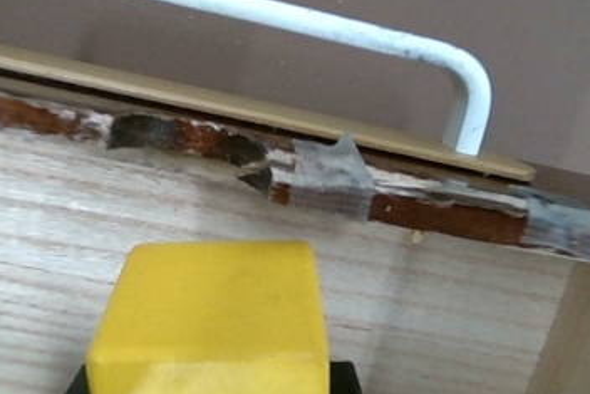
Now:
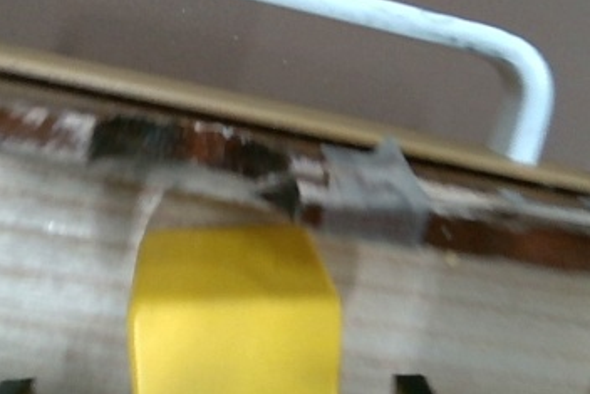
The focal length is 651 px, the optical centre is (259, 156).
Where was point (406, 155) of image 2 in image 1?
[362, 147]
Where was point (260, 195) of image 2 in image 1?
[243, 177]
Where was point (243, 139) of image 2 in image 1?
[230, 133]
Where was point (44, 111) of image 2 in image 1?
[73, 111]
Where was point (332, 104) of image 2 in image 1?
[325, 102]
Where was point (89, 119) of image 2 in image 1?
[108, 117]
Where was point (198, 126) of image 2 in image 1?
[195, 122]
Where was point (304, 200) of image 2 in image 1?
[275, 182]
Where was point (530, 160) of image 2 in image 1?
[473, 152]
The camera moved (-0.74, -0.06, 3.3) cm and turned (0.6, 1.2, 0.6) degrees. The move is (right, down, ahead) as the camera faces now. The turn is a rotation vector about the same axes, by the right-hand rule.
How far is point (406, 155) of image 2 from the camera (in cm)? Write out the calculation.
Match in image 1: (362, 147)
Lens distortion: small
Corrected for the turn = (362, 147) rotated by (-0.6, -1.2, -0.6) degrees = (348, 153)
Shift in x = 348 - 406 = -58 px
Pixels from centre = 348 - 259 = 89 px
Depth = (focal length · move right - pixels from centre · move ahead) / shift = (651 · (-0.74) - 89 · 3.3) / (-58) = (-481.74 - 293.7) / (-58) = -775.44 / (-58) = 13.4 cm
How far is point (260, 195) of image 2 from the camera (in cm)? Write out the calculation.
Match in image 1: (243, 177)
Lens distortion: small
Corrected for the turn = (243, 177) rotated by (-0.6, -1.2, -0.6) degrees = (230, 184)
Shift in x = 230 - 260 = -30 px
Pixels from centre = 230 - 259 = -29 px
Depth = (focal length · move right - pixels from centre · move ahead) / shift = (651 · (-0.74) - (-29) · 3.3) / (-30) = (-481.74 - (-95.7)) / (-30) = -386.04 / (-30) = 12.9 cm
